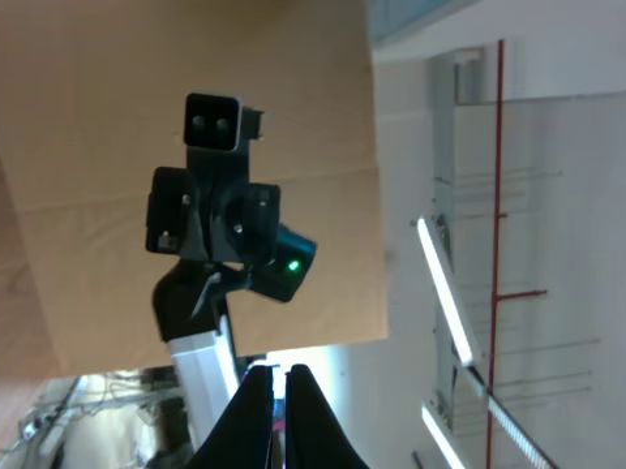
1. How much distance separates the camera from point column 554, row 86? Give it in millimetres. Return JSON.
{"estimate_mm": 2546}
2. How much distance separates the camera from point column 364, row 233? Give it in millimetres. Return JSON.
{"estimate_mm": 942}
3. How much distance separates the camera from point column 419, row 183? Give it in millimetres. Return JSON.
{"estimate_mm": 3484}
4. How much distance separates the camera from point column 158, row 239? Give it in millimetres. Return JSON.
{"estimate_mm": 312}
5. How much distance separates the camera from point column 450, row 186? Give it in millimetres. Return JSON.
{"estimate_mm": 3221}
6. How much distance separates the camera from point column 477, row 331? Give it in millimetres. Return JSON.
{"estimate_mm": 3484}
